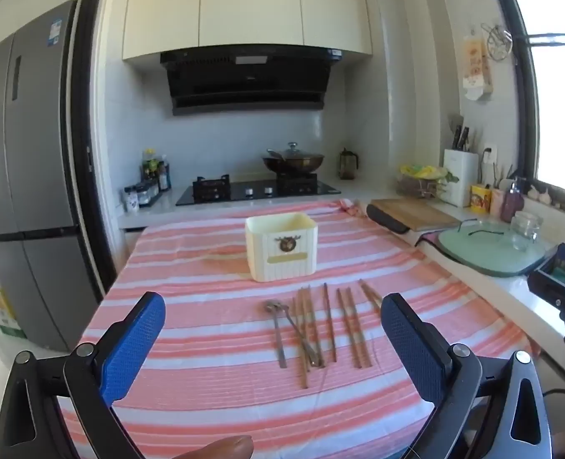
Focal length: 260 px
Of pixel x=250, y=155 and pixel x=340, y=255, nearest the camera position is pixel x=340, y=255.
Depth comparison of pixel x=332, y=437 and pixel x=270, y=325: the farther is pixel x=270, y=325.
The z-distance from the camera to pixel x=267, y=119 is 145 cm.
